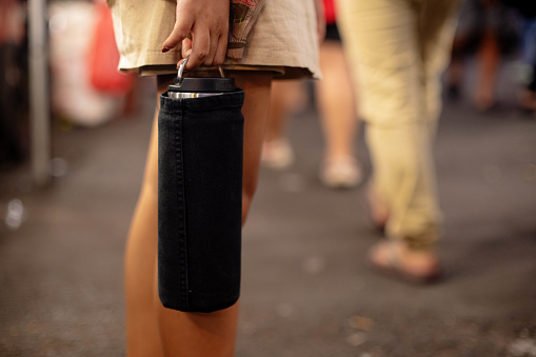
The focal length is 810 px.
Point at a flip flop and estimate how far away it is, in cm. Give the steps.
Position in the image: (399, 268)
Edge pixels: (369, 253), (438, 281)
Apparent span = √((438 − 369)² + (281 − 253)²) = 74 px
Real span ≈ 19.0 cm
Depth = focal length × real span ÷ apparent span = 810 × 19.0 ÷ 74 = 208.0 cm
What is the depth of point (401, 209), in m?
1.942
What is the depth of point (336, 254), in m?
2.210
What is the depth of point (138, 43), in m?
1.231
